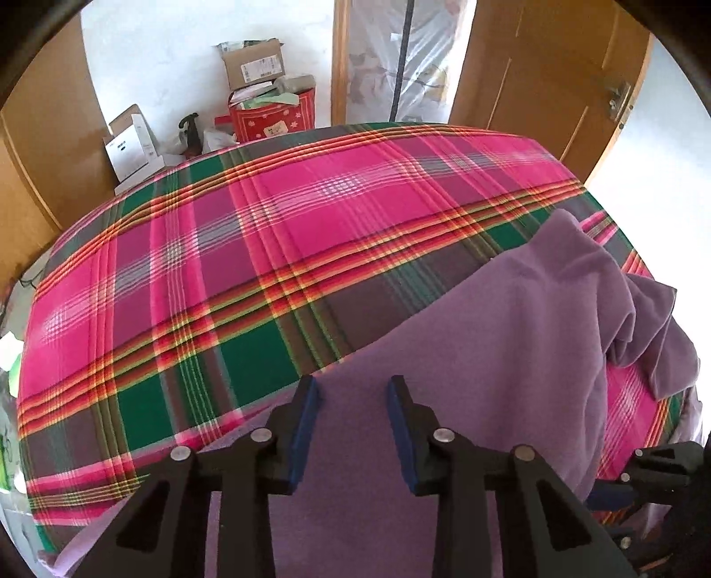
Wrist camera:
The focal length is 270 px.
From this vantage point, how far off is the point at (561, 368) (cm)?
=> 12.8 centimeters
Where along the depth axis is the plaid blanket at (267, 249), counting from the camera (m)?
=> 0.174 meters
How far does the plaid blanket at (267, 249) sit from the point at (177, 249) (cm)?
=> 7.6 centimeters
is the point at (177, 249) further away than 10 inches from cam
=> no
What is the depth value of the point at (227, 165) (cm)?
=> 22.4 centimeters
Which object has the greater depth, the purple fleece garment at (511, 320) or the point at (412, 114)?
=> the point at (412, 114)
